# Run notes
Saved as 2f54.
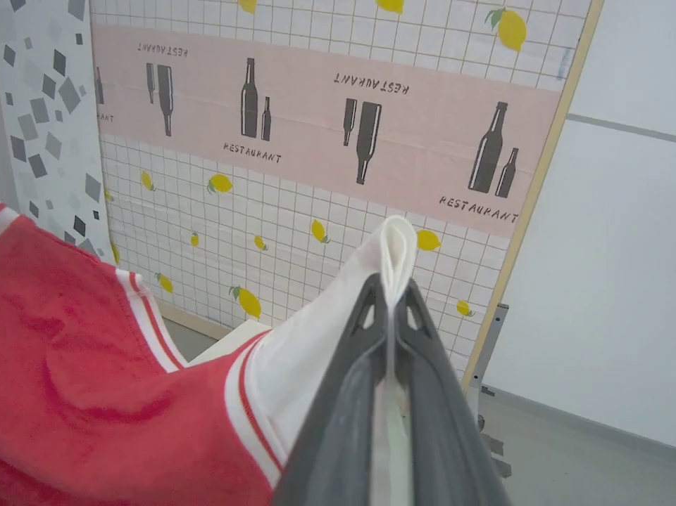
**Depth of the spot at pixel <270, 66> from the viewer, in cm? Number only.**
82.1

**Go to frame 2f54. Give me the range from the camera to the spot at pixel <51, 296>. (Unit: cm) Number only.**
24.8

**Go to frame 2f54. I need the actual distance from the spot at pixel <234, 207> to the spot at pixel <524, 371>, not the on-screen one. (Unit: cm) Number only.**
95.5

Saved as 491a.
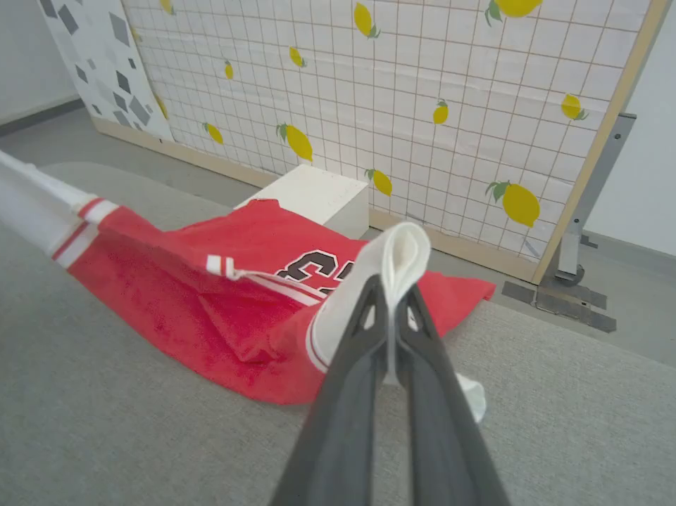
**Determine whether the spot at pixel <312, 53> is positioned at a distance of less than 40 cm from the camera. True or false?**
False.

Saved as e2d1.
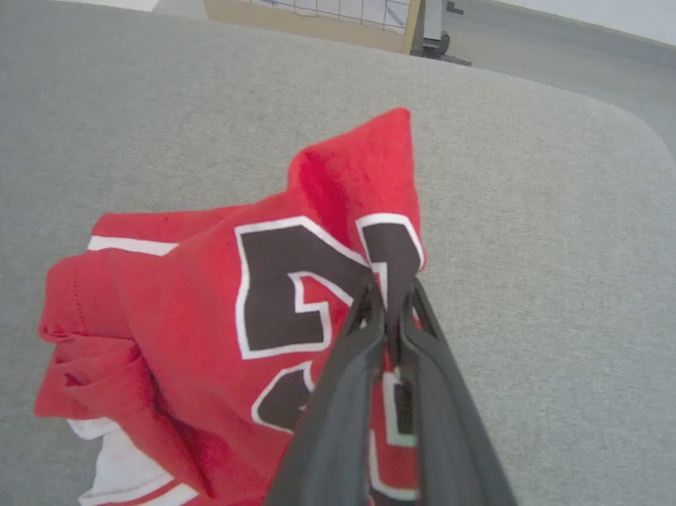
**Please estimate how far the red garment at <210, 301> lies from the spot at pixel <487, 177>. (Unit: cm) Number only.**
21.8

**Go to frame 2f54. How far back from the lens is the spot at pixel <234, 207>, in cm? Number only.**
100.0

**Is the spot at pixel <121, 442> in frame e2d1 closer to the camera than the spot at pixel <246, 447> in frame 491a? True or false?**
True.

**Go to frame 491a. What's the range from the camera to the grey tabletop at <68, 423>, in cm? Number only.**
25.5

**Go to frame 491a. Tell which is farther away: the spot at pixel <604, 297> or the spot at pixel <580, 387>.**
spot at pixel <604, 297>

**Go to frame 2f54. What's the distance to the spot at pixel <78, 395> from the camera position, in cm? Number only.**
21.2

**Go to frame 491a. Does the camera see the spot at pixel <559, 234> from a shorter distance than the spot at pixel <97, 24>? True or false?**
True.

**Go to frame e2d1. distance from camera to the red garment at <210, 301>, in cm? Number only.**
13.0

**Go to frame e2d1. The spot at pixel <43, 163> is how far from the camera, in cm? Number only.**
25.1

